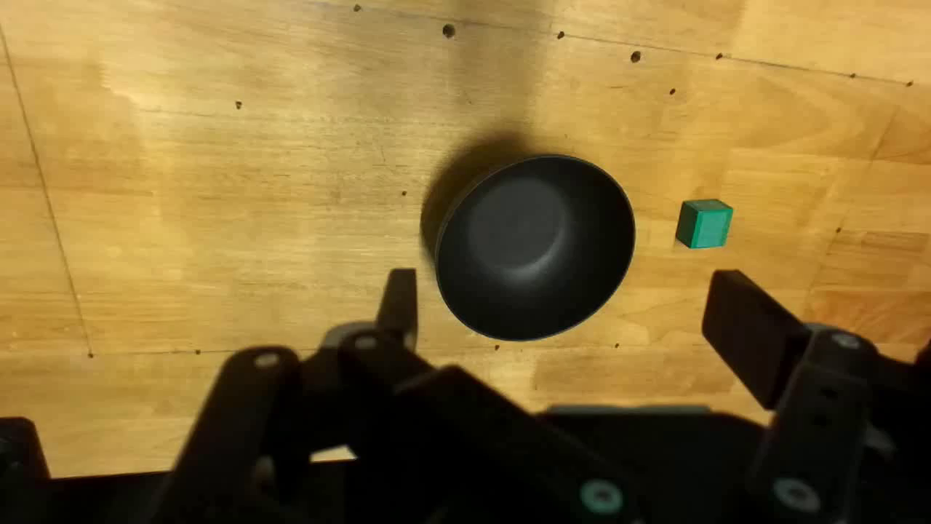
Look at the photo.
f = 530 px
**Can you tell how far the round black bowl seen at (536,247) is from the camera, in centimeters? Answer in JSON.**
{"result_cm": 48.5}

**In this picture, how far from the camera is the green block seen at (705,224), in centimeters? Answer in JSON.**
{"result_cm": 48.7}

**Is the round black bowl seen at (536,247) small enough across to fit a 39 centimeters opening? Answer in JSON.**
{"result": true}

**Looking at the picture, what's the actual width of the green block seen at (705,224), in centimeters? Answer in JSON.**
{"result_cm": 4.6}

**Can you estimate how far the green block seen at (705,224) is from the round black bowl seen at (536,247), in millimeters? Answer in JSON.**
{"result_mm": 155}

